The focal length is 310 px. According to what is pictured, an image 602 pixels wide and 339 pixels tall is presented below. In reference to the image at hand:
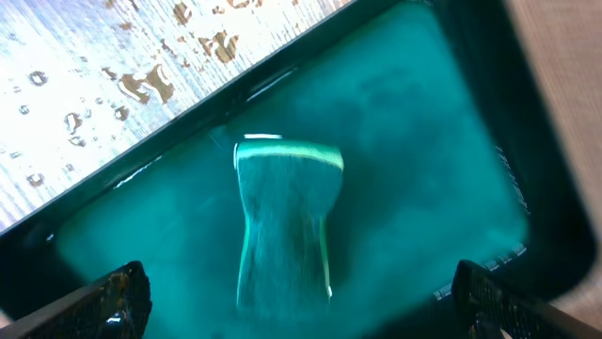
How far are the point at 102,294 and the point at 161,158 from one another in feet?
0.347

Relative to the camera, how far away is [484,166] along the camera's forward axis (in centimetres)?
18.3

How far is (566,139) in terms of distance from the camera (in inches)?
7.39

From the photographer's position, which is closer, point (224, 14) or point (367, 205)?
point (224, 14)

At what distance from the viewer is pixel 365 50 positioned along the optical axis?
165 mm

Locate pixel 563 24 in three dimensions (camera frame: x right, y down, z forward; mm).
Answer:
(149, -83, 172)

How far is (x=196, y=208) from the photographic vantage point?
0.586ft

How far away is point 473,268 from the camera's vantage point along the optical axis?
0.283 ft

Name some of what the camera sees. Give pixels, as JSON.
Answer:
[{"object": "green sponge", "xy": [285, 221]}]

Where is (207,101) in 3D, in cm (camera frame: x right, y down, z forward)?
(-4.0, -2.9, 13.1)

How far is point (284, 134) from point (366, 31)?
0.070 m

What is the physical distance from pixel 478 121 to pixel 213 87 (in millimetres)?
152

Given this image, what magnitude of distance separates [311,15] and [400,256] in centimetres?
15.2

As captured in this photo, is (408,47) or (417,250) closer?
(408,47)

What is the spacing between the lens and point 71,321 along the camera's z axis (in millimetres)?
65

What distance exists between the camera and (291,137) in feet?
0.568

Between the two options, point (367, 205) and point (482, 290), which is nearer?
point (482, 290)

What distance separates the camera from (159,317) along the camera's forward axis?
0.195 m
